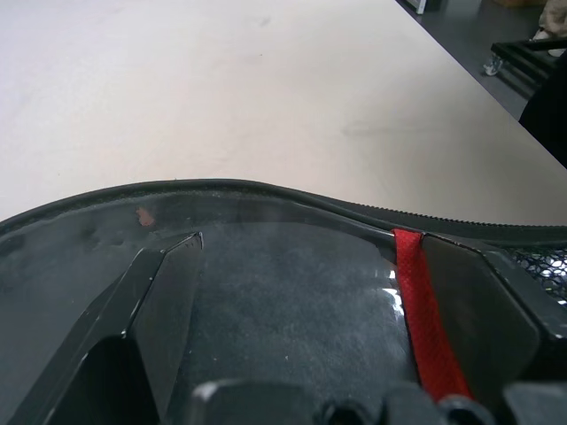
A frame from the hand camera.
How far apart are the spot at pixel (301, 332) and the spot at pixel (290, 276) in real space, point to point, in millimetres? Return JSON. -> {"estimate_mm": 18}
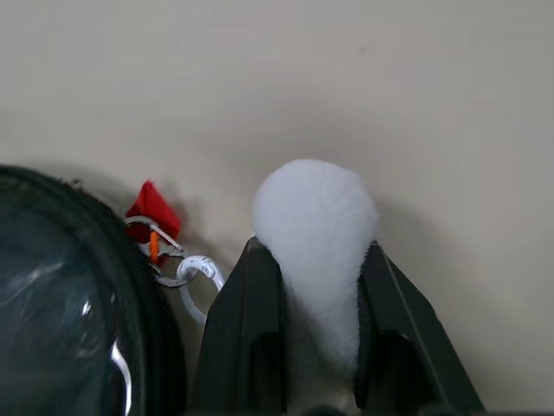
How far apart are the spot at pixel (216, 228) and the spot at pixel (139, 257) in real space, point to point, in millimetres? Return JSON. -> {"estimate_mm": 27}
